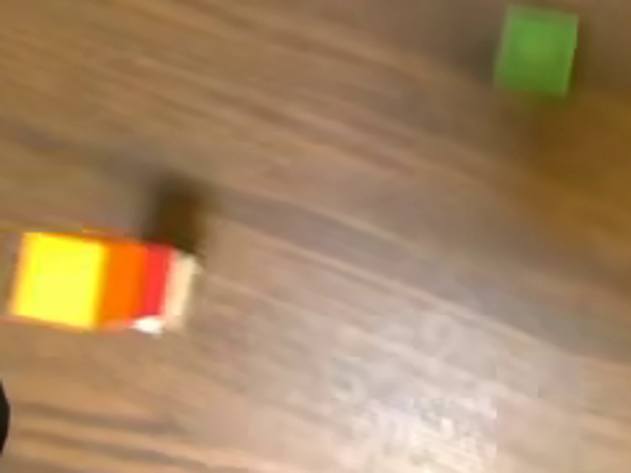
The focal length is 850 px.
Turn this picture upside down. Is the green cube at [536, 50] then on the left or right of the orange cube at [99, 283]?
Left.

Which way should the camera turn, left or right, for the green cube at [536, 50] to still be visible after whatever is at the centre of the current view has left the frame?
Right.

